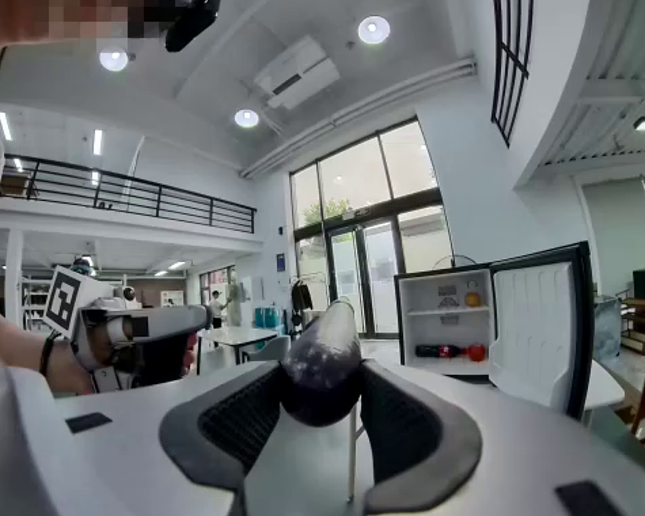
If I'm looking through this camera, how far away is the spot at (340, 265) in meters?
4.41

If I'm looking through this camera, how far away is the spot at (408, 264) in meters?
3.66

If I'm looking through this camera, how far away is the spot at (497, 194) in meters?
2.53

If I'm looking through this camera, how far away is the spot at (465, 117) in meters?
2.77

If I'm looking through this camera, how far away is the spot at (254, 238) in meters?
5.14

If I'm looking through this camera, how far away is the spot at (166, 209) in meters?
3.60

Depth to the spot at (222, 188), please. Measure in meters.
4.68

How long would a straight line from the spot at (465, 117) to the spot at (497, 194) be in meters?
1.53

